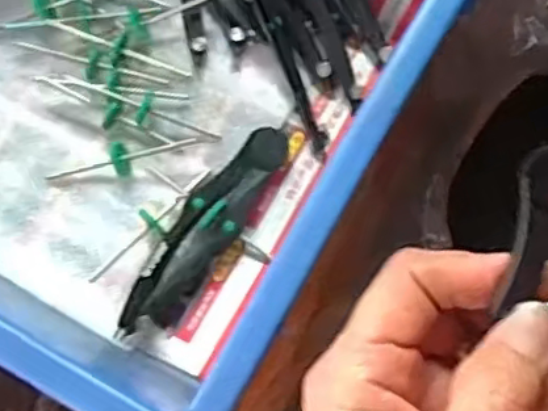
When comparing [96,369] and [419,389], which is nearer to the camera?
[419,389]

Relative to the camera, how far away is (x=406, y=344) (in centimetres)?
21.8

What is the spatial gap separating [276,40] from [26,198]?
0.460ft

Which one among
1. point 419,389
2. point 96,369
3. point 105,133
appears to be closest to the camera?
point 419,389

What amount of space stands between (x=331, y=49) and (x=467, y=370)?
0.212 meters

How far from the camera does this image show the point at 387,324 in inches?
8.52

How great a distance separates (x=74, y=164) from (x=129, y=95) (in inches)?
1.71

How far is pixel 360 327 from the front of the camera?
0.220 meters

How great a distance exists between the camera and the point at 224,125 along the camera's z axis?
38.6 centimetres

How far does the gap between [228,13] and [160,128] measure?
0.066 meters

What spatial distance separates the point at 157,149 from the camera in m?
0.387

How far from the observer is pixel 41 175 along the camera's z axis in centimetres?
39.3

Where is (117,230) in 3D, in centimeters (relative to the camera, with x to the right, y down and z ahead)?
(-7.1, 1.1, 37.9)

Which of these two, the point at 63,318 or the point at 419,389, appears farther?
the point at 63,318

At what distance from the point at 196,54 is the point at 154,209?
0.260 feet

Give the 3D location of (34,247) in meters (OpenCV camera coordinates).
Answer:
(-0.109, 0.019, 0.384)

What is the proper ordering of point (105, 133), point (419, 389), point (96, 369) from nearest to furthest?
1. point (419, 389)
2. point (96, 369)
3. point (105, 133)

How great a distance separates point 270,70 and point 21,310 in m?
0.158

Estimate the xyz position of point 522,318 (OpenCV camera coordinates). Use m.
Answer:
(0.068, 0.031, 0.210)

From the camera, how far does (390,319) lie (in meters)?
0.217

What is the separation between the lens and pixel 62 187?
391mm

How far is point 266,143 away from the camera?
370 millimetres

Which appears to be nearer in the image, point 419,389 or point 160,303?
point 419,389
